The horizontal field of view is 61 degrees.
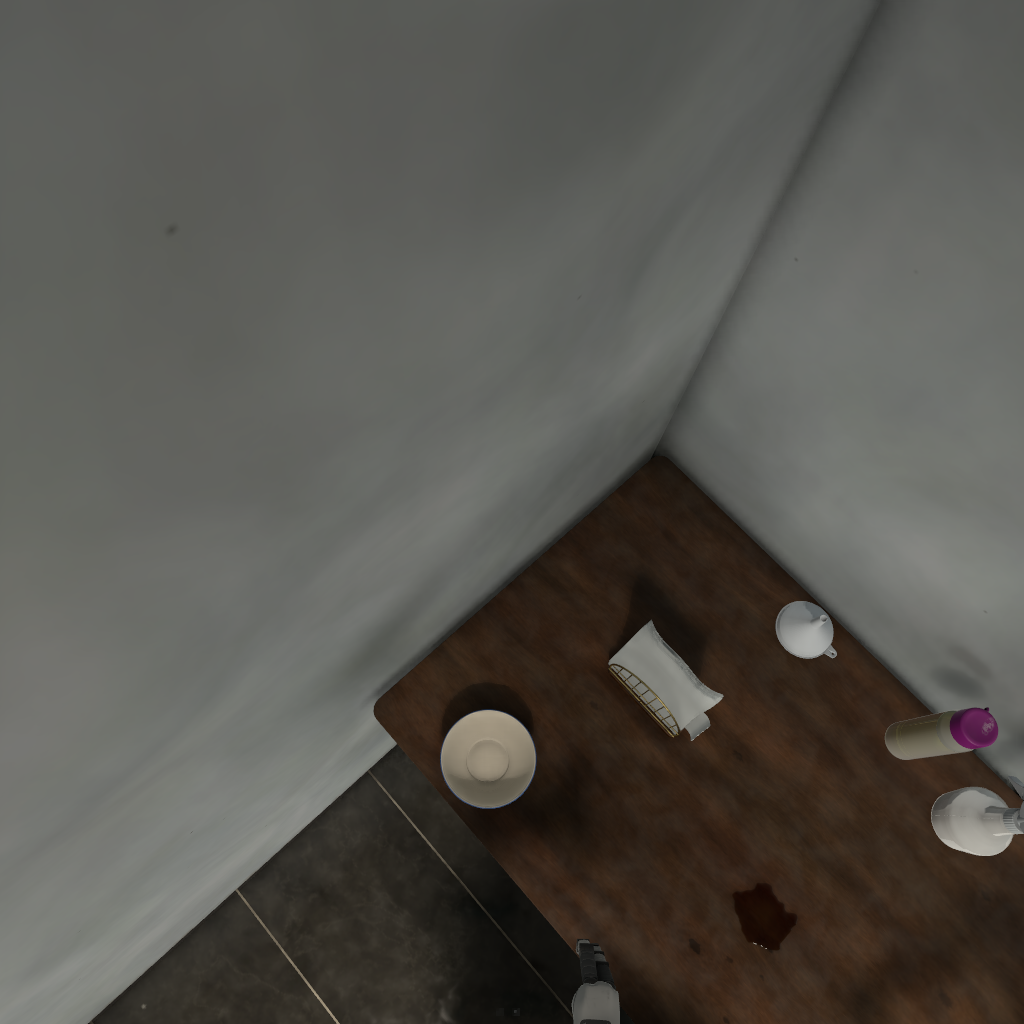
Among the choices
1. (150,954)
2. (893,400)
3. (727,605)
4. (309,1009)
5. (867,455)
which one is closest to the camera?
(893,400)

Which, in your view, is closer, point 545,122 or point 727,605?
point 545,122

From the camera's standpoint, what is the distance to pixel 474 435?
0.825m

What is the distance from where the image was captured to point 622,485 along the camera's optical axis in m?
1.581

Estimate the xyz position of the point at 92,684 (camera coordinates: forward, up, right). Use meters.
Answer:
(0.629, -0.126, -0.306)

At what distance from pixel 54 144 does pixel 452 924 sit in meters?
2.055

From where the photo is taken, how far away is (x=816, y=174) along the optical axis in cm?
91.5

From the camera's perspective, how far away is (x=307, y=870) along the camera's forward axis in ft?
6.743

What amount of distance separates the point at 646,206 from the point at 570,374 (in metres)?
0.226

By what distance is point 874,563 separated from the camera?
4.319ft

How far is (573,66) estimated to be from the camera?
18.86 inches

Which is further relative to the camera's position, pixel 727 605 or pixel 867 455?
pixel 727 605

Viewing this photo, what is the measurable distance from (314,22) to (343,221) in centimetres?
11.3

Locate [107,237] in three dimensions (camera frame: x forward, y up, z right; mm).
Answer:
(336, 107, -158)

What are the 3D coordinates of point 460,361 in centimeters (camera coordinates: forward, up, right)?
(67.1, 11.7, -4.0)

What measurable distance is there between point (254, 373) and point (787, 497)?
3.541 feet

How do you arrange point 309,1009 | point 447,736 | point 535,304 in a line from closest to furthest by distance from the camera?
point 535,304 → point 447,736 → point 309,1009

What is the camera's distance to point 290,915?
2.021m

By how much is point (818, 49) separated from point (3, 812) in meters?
0.910

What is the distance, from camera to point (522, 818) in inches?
54.35

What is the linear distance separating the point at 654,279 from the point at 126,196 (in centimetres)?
61.9

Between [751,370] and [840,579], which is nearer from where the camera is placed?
[751,370]

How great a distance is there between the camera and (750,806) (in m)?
1.403
